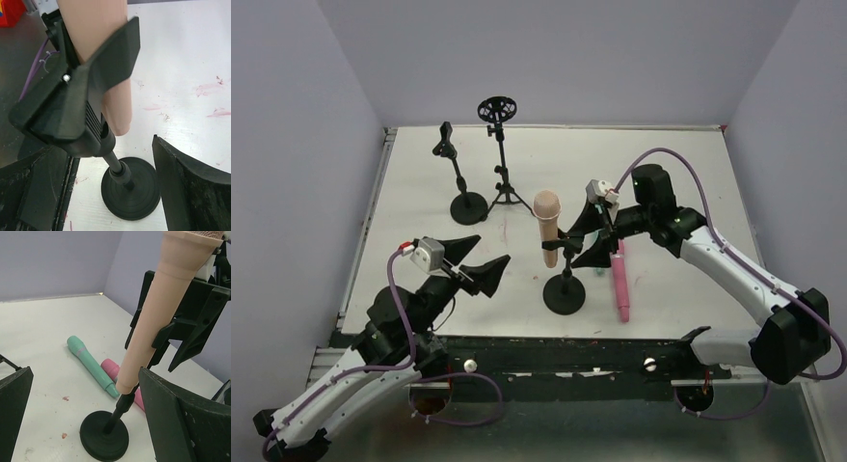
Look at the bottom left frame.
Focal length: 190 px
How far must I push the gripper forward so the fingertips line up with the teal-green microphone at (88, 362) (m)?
About 0.235 m along the axis.

